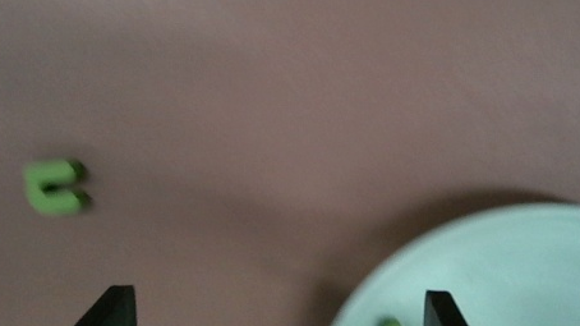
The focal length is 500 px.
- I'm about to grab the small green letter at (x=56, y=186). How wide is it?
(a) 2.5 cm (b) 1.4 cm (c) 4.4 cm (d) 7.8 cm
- a
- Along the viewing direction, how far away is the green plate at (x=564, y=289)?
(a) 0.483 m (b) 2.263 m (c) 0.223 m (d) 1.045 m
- c
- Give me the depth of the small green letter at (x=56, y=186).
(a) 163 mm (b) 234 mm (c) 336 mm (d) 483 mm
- b
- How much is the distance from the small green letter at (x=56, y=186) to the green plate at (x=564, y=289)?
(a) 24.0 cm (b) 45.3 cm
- a
